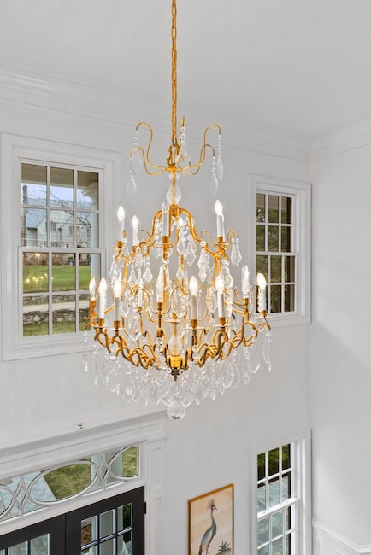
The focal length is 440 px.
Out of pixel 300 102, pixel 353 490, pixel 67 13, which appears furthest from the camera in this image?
pixel 353 490

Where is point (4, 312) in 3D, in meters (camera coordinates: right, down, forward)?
(-1.23, 0.24, 2.96)

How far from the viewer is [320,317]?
4.77 m

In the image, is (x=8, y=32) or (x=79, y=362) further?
(x=79, y=362)

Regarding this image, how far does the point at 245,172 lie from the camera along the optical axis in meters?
4.26

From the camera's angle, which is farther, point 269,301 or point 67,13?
point 269,301

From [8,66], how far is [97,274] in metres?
1.62

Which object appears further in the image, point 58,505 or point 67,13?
point 58,505

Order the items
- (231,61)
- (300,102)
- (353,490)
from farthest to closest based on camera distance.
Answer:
(353,490) → (300,102) → (231,61)

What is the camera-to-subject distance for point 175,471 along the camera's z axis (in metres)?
3.86

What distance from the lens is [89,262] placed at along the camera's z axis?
3.41 meters

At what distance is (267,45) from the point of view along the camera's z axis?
271 centimetres

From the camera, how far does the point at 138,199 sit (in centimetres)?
356

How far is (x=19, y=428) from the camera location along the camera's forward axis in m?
3.05

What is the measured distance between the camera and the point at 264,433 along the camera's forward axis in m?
4.49

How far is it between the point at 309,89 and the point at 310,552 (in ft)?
15.0

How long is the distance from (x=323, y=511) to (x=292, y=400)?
3.86 feet

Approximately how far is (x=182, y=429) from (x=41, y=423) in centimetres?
125

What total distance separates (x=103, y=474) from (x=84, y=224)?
191cm

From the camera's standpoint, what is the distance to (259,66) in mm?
2986

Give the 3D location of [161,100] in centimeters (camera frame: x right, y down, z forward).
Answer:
(-20, -144, 349)

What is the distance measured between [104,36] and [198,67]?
728 mm

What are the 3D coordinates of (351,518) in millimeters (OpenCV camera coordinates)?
(1568, 2278, 4553)
